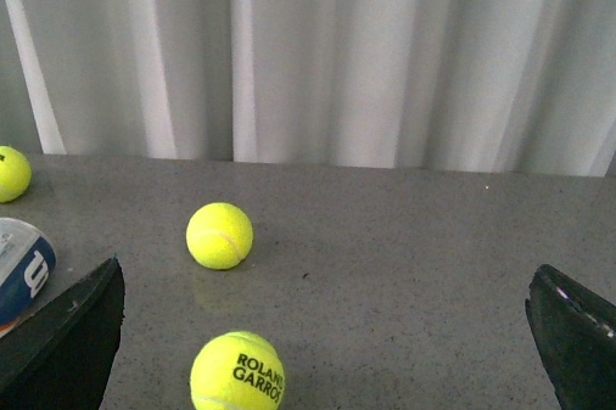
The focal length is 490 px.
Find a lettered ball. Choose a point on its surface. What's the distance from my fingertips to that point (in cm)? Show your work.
Where the fingertips would meet: pixel (316, 275), depth: about 10.0 cm
Lettered ball: pixel (238, 376), depth: about 31.3 cm
Ahead = object depth - fingertip depth = 31.3 - 10.0 = 21.3 cm
Right of the fingertips: about -3.4 cm
Down from the fingertips: about 11.4 cm
Straight-line distance = sqrt(ahead^2 + right^2 + down^2) = sqrt(21.3^2 + (-3.4)^2 + 11.4^2) = 24.4 cm
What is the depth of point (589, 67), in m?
0.635
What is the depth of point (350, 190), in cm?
64.2
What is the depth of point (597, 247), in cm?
54.8
